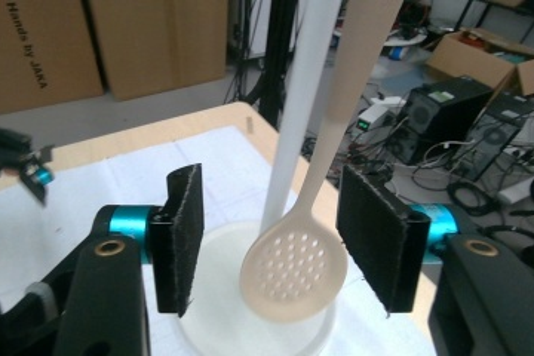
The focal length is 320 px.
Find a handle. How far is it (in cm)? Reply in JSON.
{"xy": [289, 137], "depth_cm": 23.3}
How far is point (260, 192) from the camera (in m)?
0.549
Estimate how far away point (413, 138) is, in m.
1.523
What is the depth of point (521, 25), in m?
2.215
